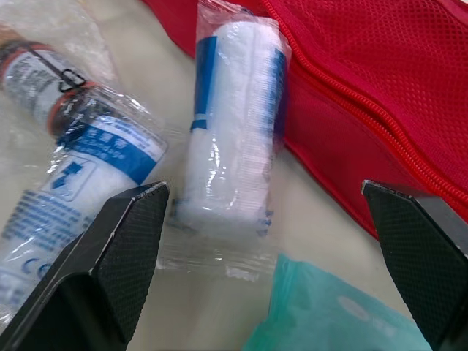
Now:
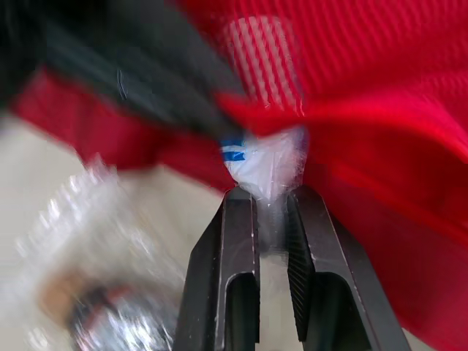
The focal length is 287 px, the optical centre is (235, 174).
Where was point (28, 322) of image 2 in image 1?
out of view
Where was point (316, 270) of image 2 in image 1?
on the gripper
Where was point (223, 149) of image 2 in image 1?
moved
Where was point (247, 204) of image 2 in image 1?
on the gripper
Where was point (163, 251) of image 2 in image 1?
[93, 61]
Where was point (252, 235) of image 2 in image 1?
on the gripper
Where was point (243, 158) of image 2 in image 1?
out of view
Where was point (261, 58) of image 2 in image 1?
out of view
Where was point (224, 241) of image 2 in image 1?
on the gripper
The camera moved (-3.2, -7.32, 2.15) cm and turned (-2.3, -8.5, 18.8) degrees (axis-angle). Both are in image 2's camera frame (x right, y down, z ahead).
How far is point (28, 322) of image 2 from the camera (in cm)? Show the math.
In image 1: out of view, so can't triangulate
Depth: about 12.7 cm
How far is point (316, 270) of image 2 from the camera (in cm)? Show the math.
In image 1: it moves with the camera, so can't triangulate
Depth: about 5.8 cm
